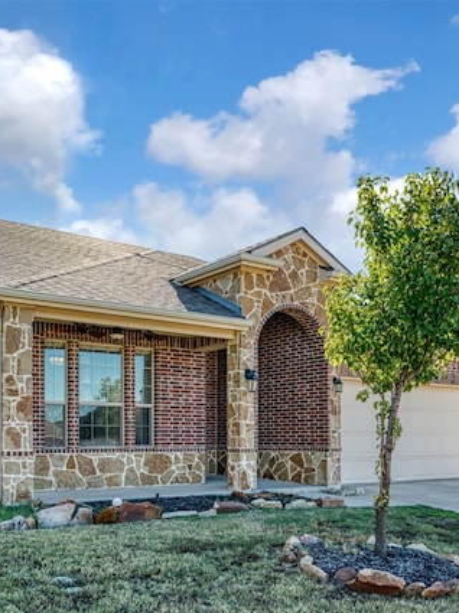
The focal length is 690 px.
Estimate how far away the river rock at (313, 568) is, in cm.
588.5
